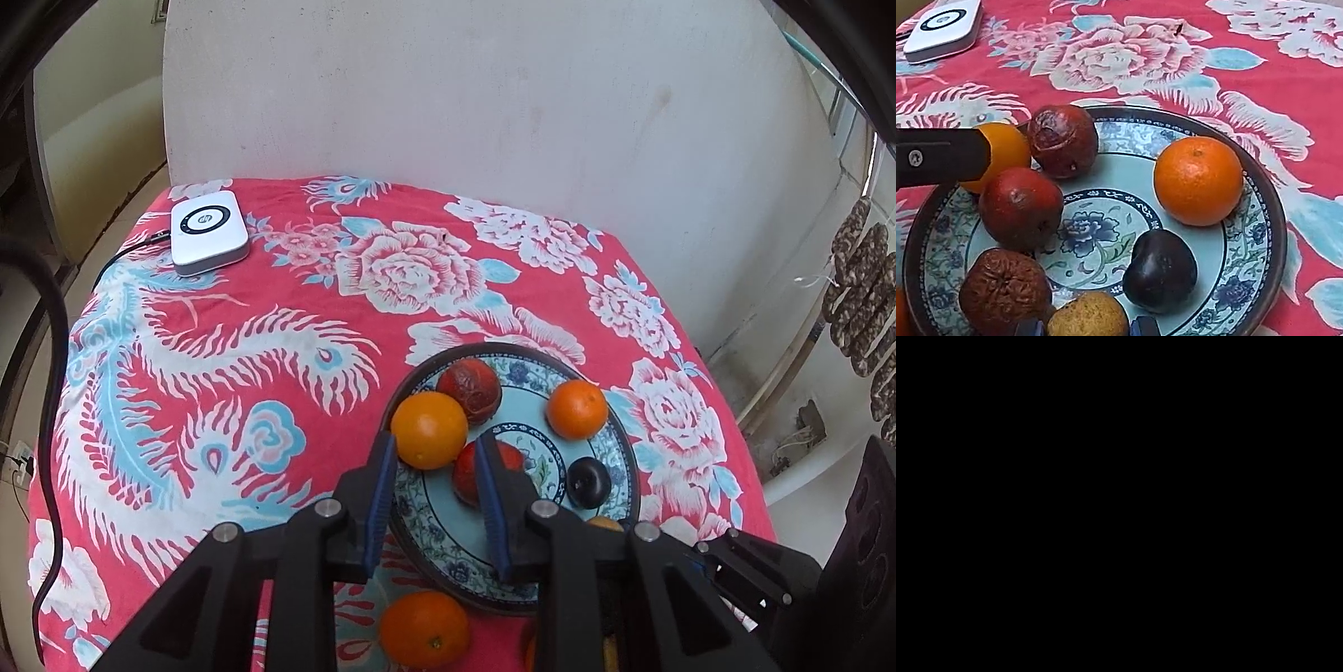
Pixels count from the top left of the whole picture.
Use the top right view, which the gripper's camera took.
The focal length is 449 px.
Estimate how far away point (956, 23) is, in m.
0.333
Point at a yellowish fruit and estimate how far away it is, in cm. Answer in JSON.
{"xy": [1087, 332], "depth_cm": 12.0}
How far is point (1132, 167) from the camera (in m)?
0.202
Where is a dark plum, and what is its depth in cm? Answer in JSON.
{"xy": [1160, 273], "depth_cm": 13.9}
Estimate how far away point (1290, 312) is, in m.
0.145
